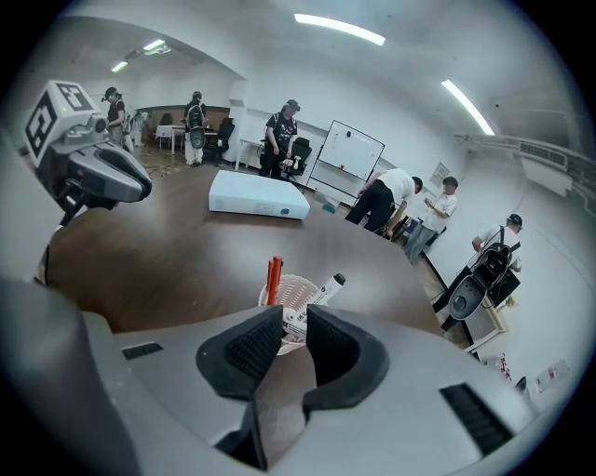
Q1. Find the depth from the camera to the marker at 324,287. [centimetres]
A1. 15.7

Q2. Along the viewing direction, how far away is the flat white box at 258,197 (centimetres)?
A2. 40.9

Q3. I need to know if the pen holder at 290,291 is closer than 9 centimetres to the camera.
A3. no

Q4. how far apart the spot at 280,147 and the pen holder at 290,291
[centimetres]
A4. 240.0

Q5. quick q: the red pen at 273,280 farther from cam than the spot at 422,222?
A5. no

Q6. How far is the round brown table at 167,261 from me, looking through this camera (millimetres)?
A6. 219

